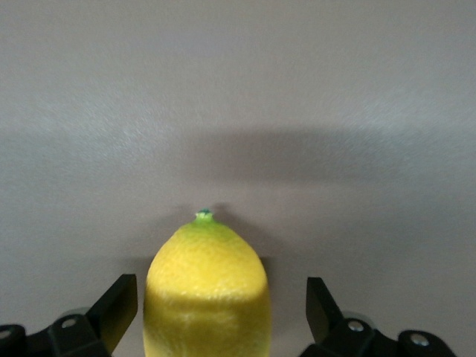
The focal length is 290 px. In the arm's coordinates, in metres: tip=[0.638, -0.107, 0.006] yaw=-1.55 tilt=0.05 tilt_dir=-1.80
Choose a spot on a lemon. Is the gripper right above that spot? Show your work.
Lemon: at (207, 285)
Spot straight below the gripper: (222, 290)
Offset right in the picture ≈ -0.005 m
Offset up in the picture ≈ 0.022 m
Picture right, in the arm's axes = (cos(yaw), sin(yaw)) = (cos(-1.55), sin(-1.55)) = (0.021, -1.000)
Picture up, in the arm's axes = (-sin(yaw), cos(yaw)) = (1.000, 0.021)
Move = offset right × picture right + offset up × picture up = -0.005 × (0.021, -1.000) + 0.022 × (1.000, 0.021) = (0.022, 0.005) m
Target = tip + move = (0.638, -0.107) + (0.022, 0.005) = (0.660, -0.102) m
Distance to move = √(0.022² + 0.005²) = 0.023 m
Lined up (within 0.02 m)? 0.023 ≥ 0.02, so no
